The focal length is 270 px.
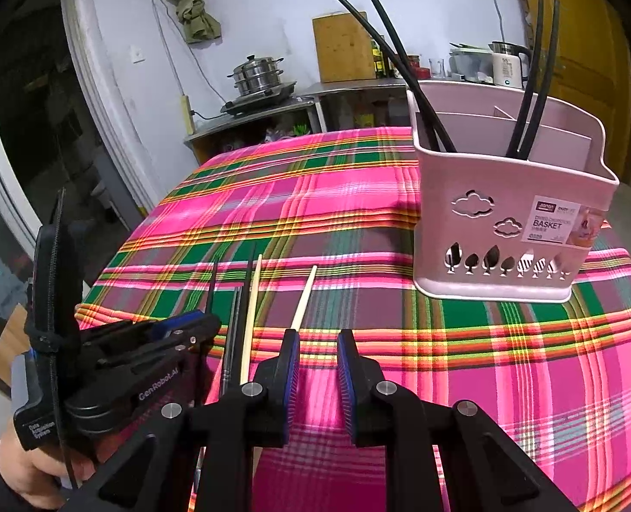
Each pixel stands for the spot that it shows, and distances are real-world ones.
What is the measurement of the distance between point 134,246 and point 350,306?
14.99 inches

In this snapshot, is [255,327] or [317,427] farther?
[255,327]

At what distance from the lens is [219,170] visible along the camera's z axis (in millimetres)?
528

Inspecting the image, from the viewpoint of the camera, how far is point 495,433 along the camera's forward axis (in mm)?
50

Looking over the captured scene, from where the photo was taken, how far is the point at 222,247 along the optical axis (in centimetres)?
29.9

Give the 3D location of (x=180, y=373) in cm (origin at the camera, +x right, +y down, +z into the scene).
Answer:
(-7.4, 6.3, 12.0)

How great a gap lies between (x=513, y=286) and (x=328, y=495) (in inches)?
7.42

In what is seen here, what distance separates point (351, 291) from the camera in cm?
20.7

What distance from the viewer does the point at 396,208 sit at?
0.890ft

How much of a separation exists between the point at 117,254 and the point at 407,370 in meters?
0.474

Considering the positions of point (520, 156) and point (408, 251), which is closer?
point (520, 156)

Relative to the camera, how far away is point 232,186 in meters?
0.427

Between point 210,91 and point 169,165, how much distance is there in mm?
611

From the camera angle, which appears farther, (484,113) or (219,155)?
(219,155)

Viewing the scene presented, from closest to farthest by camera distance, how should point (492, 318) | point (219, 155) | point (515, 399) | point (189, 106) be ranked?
1. point (515, 399)
2. point (492, 318)
3. point (219, 155)
4. point (189, 106)

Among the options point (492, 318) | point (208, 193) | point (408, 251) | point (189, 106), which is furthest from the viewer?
point (189, 106)

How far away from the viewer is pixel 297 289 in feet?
0.730

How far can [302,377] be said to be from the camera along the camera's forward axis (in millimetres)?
163

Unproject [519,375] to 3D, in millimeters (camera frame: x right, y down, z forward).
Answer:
(132, 74, 120)

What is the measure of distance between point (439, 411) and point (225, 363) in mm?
160

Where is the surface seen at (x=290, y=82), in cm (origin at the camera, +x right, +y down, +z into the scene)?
(-14.7, -102.0, 130.7)

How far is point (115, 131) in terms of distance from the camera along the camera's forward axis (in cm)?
89.2

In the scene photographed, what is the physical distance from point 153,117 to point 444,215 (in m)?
1.417
